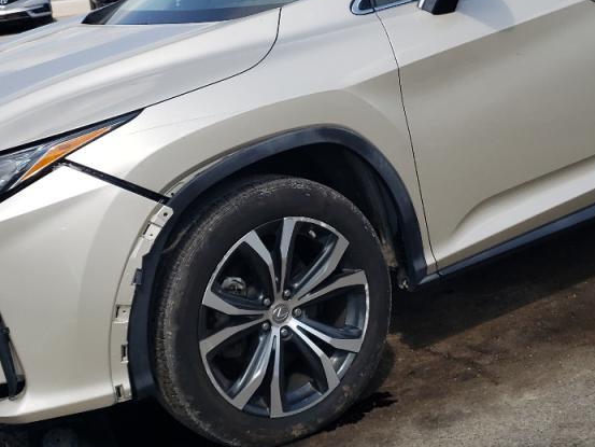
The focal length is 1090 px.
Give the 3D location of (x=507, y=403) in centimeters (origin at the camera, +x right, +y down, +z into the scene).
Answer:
(67, 57, 349)

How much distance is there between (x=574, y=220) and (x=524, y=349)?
498mm

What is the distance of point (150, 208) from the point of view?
118 inches

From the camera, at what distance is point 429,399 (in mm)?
3613

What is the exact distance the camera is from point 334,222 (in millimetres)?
3310

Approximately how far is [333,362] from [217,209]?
0.65 metres

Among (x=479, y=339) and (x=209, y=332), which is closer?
(x=209, y=332)

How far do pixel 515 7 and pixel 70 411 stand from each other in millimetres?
1934

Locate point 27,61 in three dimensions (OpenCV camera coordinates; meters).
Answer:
(-0.91, -0.55, 3.70)

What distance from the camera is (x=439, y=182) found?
3.53m

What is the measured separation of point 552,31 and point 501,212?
0.65m

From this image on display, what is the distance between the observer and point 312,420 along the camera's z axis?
3.39 m

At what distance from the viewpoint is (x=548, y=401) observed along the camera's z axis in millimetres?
3457

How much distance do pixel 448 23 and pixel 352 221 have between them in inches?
29.5

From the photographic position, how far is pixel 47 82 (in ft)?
10.8

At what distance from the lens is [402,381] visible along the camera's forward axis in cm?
378

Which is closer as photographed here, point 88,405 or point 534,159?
point 88,405

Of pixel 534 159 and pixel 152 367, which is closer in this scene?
pixel 152 367

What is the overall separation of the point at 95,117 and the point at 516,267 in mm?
2333

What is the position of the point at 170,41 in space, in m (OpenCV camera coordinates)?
(-0.40, -0.57, 3.41)

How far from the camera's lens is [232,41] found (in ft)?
10.9
